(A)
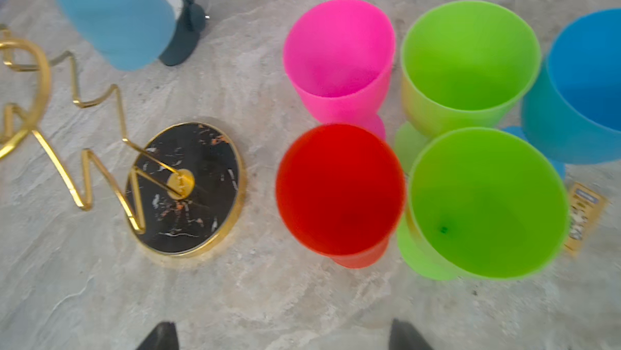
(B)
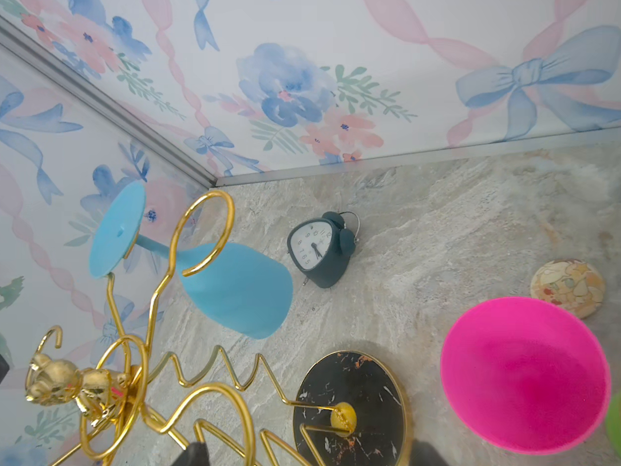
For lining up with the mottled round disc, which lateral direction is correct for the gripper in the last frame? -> right
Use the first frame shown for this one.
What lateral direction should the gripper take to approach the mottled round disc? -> left
